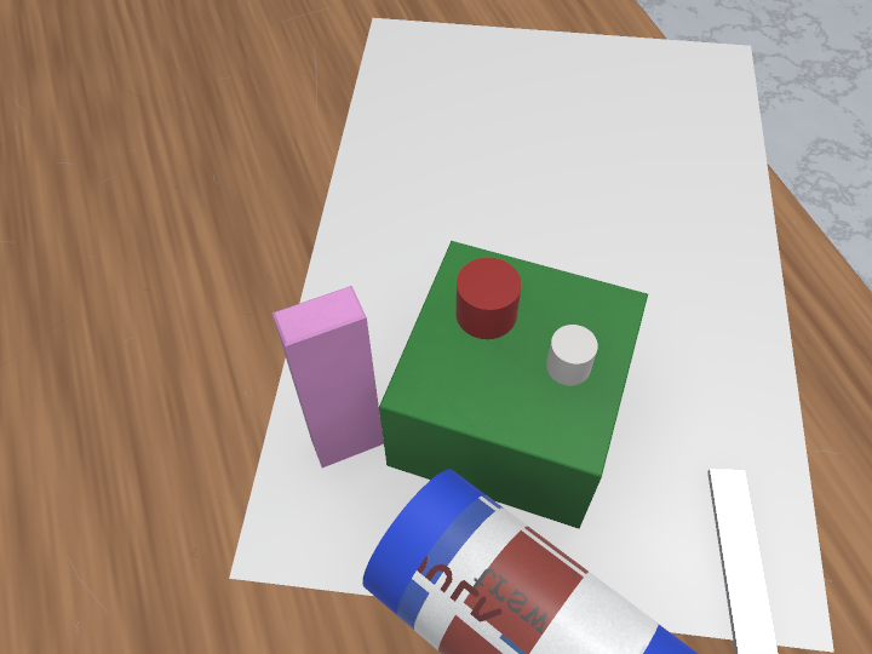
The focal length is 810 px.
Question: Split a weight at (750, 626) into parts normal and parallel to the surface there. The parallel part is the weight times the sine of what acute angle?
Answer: 0°

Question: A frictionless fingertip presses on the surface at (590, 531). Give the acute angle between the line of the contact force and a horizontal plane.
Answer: 90°

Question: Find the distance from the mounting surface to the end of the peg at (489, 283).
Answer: 2cm

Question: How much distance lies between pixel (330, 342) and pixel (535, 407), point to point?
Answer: 8cm

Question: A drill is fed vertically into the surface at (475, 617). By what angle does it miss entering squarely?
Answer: 34°

